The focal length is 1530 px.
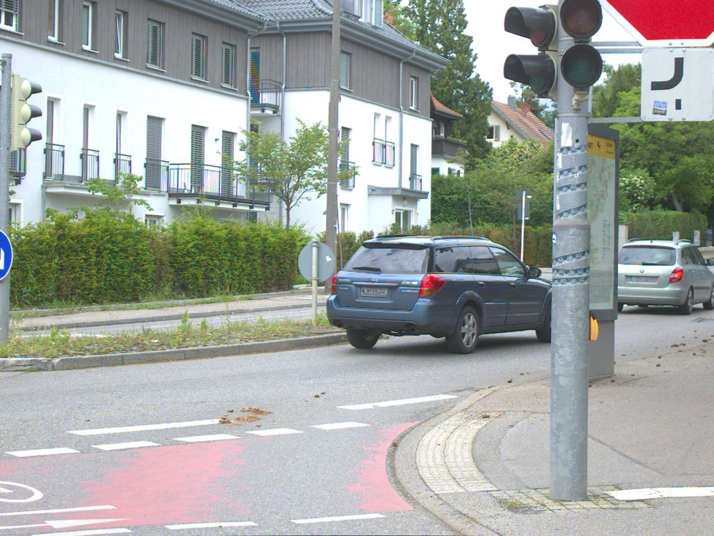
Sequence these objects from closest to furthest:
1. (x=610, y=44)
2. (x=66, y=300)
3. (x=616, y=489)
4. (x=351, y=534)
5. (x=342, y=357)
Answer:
(x=351, y=534), (x=610, y=44), (x=616, y=489), (x=342, y=357), (x=66, y=300)

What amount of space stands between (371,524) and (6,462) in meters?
3.07

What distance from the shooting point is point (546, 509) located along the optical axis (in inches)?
350

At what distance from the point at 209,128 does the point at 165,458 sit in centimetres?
4078

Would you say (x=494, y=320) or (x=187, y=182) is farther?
(x=187, y=182)

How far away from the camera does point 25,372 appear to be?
16619 mm

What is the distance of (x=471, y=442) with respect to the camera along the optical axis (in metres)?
11.7

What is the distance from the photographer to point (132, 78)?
4599cm

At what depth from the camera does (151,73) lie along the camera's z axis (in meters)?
47.0

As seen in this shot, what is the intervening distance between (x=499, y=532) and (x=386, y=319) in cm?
1073

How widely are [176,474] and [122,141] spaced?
119 ft

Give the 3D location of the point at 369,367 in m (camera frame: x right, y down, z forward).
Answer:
(0.15, 1.16, 18.02)

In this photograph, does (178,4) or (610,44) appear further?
(178,4)

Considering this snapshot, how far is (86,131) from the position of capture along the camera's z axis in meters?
43.8

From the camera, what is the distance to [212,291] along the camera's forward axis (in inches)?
1444

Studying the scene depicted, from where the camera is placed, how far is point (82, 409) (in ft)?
44.3

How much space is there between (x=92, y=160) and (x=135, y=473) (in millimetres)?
34979

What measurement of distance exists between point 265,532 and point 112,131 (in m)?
37.8

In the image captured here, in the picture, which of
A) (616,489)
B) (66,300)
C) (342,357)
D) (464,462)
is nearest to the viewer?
(616,489)

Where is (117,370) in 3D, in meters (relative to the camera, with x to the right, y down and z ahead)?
(-2.69, 1.15, 17.15)

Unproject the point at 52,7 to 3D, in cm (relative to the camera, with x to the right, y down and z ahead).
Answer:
(-843, -716, 4223)

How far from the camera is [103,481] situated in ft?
31.5

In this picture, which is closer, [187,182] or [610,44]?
[610,44]
